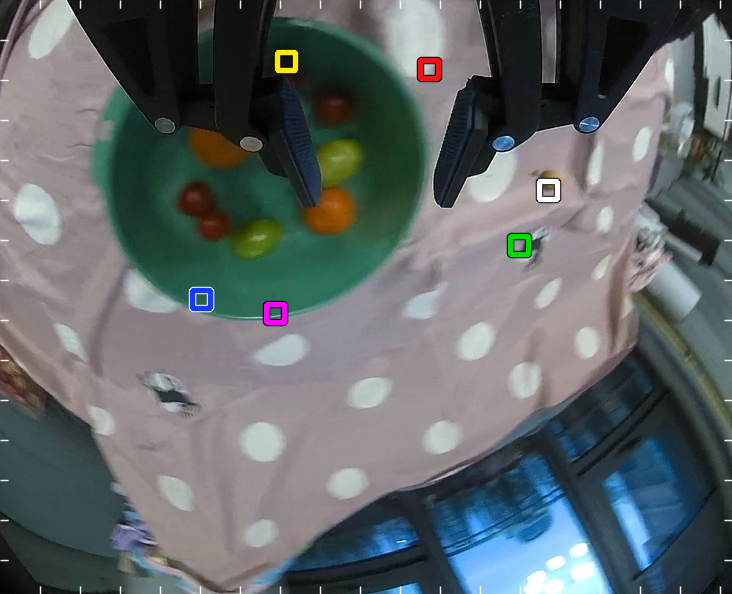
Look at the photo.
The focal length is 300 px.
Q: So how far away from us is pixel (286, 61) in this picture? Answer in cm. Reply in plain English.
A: From the viewpoint of this photo, pixel (286, 61) is 14.4 centimeters away.
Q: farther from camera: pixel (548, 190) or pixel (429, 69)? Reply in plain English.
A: Of pixel (548, 190) and pixel (429, 69), the one sitting further away is pixel (548, 190).
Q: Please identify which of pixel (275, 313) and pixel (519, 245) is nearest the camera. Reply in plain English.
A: In this photo, of pixel (275, 313) and pixel (519, 245), the one closer to the camera is pixel (275, 313).
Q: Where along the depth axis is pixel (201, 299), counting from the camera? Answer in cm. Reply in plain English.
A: The photo places pixel (201, 299) at a depth of 19.9 centimeters.
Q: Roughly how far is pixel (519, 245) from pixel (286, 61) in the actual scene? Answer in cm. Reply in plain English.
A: The vector from pixel (519, 245) to pixel (286, 61) has a length of 37.5 centimeters.
